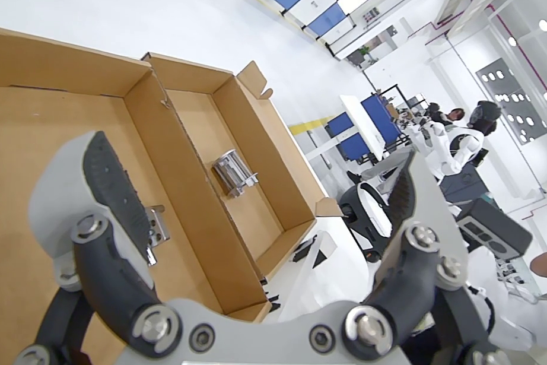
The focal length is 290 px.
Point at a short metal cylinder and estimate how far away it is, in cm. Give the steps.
Location: (232, 174)
Opposite edges: (219, 157), (243, 188)
Apparent size = √((243 − 219)² + (188 − 157)²) = 39 px
True size ≈ 6.0 cm
Distance from the camera = focal length × true size ÷ apparent size = 290 × 6.0 ÷ 39 = 44.6 cm
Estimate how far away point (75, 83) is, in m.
0.309
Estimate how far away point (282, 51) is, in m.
3.858
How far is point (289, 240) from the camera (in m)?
0.454
